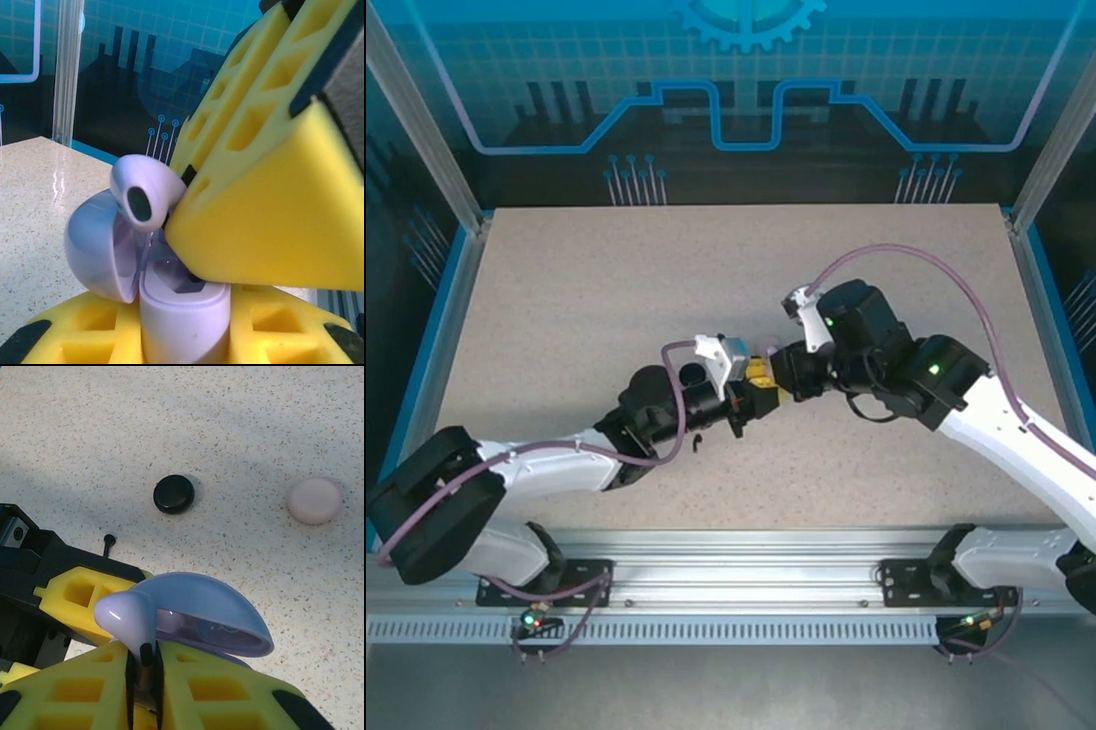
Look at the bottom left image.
depth reading for the lid at x=208, y=601: 93 mm
the lilac earbud at x=124, y=614 lateral displacement from the fingertips: Left by 5 mm
TCP lateral offset to the shut round black case at x=173, y=492: Right by 37 mm
the shut pale pink case at x=315, y=500 offset left or right of the gripper: Right by 173 mm
fingers to the shut round black case at x=173, y=492 forward along the tool axis: 292 mm
TCP correction for the lid at x=208, y=601: Right by 19 mm, up by 14 mm
the shut pale pink case at x=315, y=500 along-axis offset from fingertips: 237 mm
wrist frame vert delta from the tool axis to the lilac earbud at x=124, y=614: Up by 20 mm
